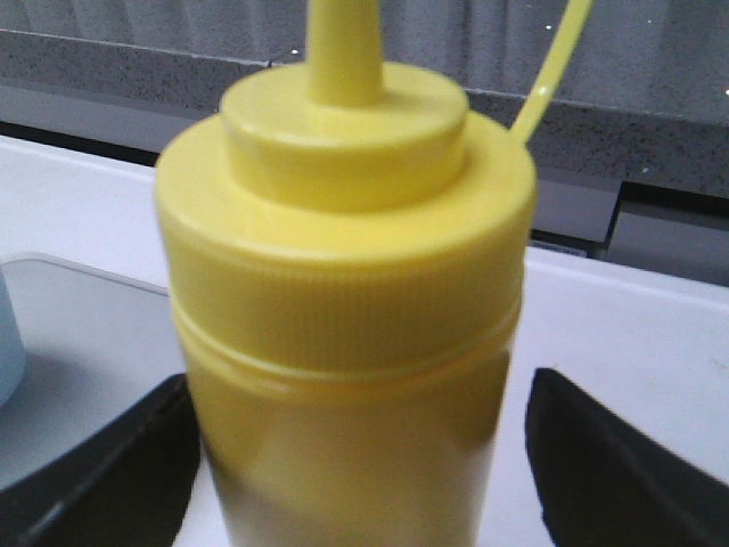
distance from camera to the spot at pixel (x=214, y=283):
7.6 cm
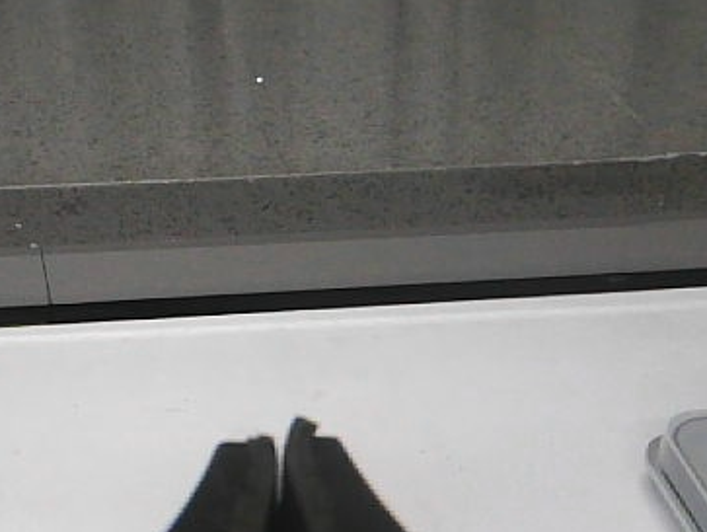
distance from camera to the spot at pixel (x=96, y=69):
70.0 cm
